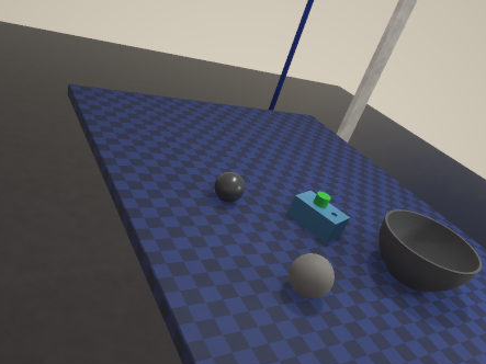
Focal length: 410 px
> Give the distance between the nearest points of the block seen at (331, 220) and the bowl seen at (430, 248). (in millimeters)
57
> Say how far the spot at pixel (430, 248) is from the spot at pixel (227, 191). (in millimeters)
411
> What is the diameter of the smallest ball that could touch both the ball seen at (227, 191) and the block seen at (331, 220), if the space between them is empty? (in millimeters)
98
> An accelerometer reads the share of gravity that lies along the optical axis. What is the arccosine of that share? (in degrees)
63
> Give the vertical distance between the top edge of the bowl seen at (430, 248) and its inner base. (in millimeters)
80
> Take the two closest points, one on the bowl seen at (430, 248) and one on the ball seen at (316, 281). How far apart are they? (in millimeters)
140
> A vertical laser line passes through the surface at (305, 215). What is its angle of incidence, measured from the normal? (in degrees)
90
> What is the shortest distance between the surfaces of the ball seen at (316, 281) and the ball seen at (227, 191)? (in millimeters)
184
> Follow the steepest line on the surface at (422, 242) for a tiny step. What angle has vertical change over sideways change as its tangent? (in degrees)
61
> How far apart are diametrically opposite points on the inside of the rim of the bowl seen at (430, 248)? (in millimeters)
167
